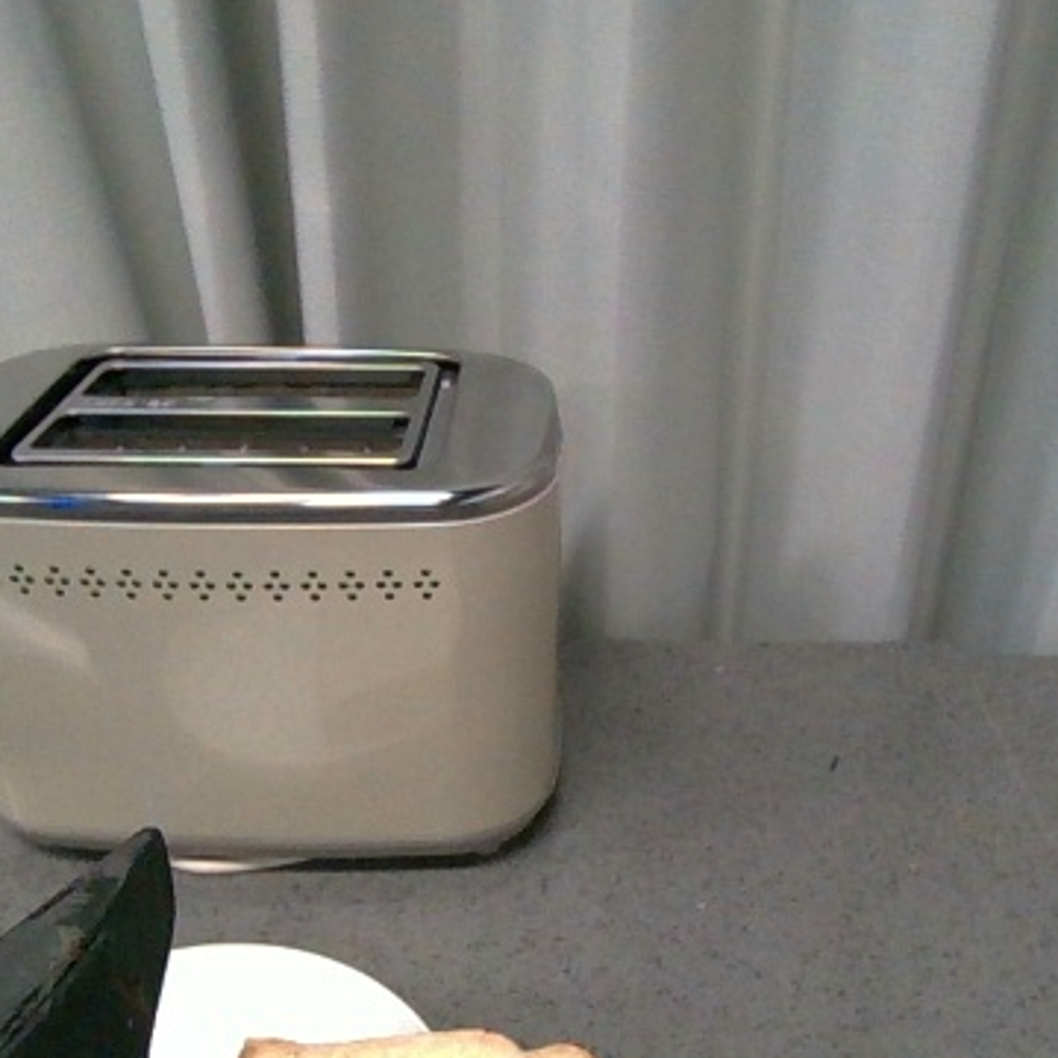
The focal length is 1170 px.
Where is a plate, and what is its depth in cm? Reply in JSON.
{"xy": [227, 994], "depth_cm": 43.3}
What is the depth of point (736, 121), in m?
0.559
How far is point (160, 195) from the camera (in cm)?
57.4
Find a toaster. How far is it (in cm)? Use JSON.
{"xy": [242, 586], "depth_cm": 41.8}
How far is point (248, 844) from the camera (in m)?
0.487
